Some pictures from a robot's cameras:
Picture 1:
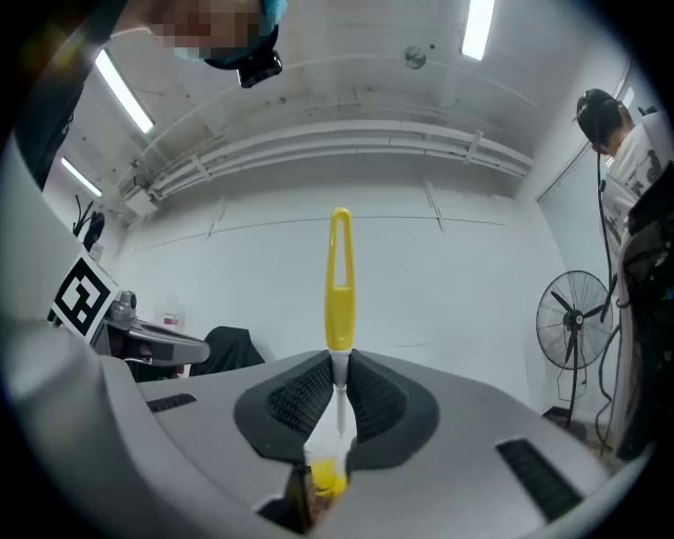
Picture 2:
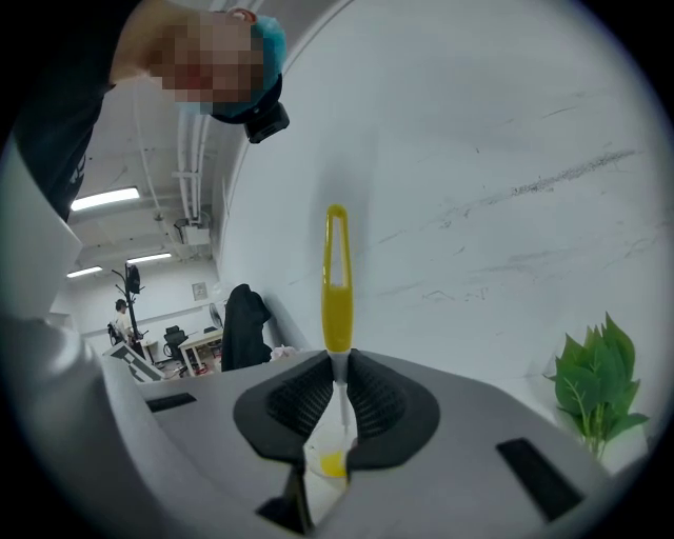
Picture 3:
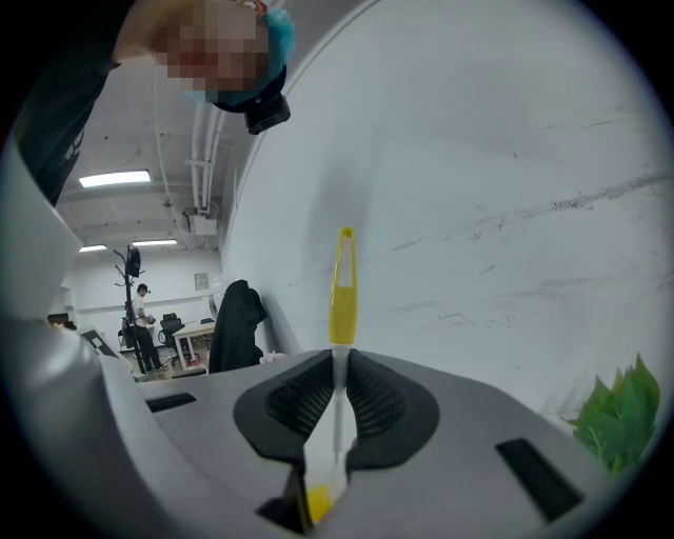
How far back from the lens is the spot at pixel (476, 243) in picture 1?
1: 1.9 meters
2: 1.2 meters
2
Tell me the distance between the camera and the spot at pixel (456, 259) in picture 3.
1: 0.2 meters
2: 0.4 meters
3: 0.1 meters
1
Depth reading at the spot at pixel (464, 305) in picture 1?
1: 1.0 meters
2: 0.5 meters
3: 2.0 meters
1
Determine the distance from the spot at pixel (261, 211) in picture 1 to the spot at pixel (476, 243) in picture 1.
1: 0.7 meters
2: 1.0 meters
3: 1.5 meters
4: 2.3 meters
4
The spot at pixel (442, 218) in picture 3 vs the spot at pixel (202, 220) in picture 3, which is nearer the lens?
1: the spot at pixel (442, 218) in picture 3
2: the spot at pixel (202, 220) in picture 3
1
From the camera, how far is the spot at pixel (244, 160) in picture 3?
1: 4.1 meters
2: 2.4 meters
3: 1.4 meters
3
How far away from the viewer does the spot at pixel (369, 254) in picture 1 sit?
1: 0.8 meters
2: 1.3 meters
2
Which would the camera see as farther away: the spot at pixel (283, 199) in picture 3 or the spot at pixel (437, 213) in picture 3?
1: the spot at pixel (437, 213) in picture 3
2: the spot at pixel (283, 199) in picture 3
2
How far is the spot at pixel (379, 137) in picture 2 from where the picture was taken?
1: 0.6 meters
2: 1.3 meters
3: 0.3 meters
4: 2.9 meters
3
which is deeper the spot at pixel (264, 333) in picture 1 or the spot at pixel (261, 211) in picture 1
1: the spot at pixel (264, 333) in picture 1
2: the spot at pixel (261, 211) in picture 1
2
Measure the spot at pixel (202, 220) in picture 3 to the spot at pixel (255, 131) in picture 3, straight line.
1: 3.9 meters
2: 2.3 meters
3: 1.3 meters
1
